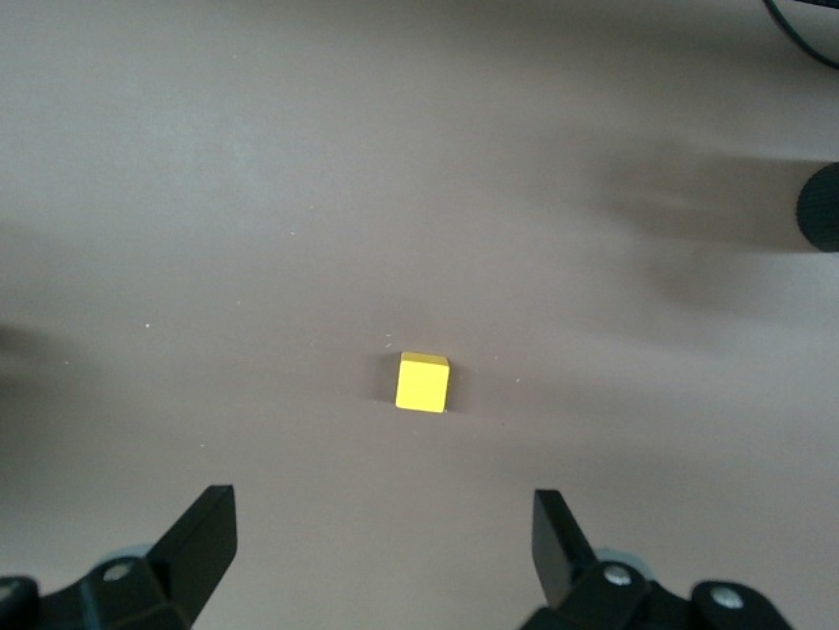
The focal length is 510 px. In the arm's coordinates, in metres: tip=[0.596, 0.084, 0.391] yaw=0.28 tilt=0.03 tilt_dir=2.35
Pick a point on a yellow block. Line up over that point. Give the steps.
Yellow block: at (422, 381)
Where the gripper would land: (414, 338)
Gap right in the image ≈ 0.009 m
Gap up in the image ≈ -0.038 m
Image right, in the arm's axes = (cos(yaw), sin(yaw)) = (cos(0.28), sin(0.28)) = (0.961, 0.276)
Image up, in the arm's axes = (-sin(yaw), cos(yaw)) = (-0.276, 0.961)
Move = gap right × image right + gap up × image up = 0.009 × (0.961, 0.276) + (-0.038) × (-0.276, 0.961) = (0.019, -0.034) m
New position = tip + move = (0.596, 0.084) + (0.019, -0.034) = (0.615, 0.050) m
Length of the move = √(0.019² + (-0.034)²) = 0.039 m
Lined up before the move (within 0.02 m)? 0.039 ≥ 0.02, so no
